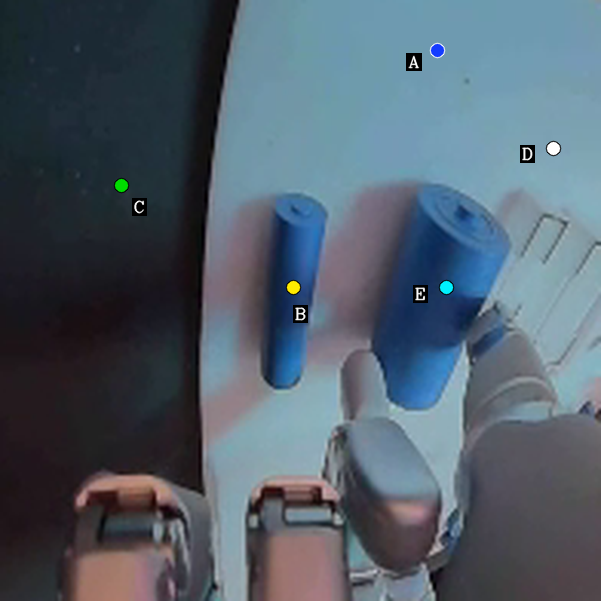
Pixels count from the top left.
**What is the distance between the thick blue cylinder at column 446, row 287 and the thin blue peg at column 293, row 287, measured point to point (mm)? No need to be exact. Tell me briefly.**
roughly 44 mm

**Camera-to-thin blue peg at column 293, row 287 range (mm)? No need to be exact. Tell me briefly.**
Estimated at 119 mm.

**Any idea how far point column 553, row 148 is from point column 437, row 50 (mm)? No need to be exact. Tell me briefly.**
Straight line: 64 mm.

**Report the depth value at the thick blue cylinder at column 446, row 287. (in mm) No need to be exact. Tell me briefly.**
Somewhere near 118 mm.

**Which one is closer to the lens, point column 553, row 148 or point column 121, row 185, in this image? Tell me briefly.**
Going with point column 121, row 185.

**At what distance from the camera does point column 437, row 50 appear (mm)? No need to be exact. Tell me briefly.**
Around 110 mm.

